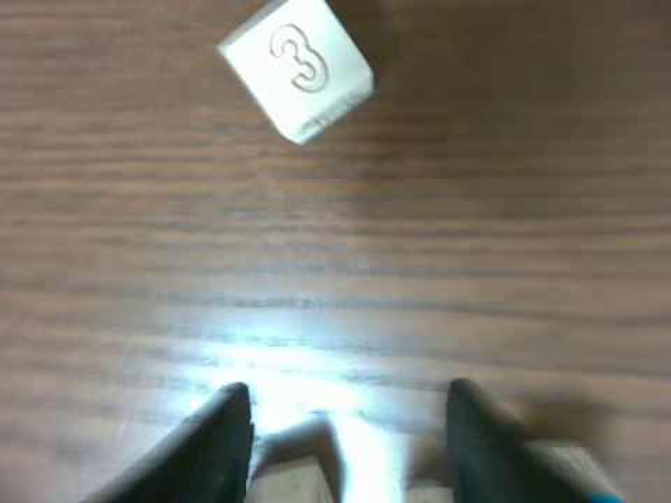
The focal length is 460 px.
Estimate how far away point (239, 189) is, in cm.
16.0
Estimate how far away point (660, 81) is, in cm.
14.8
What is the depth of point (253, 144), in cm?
15.8
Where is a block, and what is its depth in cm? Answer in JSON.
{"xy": [292, 55], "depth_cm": 12.4}
